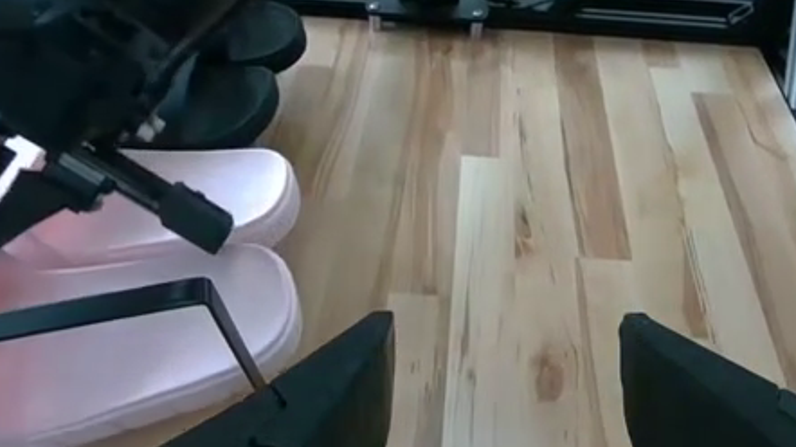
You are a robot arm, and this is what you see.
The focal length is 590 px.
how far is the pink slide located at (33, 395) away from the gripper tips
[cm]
Roughly 26.0 cm

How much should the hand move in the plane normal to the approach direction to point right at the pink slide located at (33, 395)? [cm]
Left 20.5 cm / down 10.0 cm

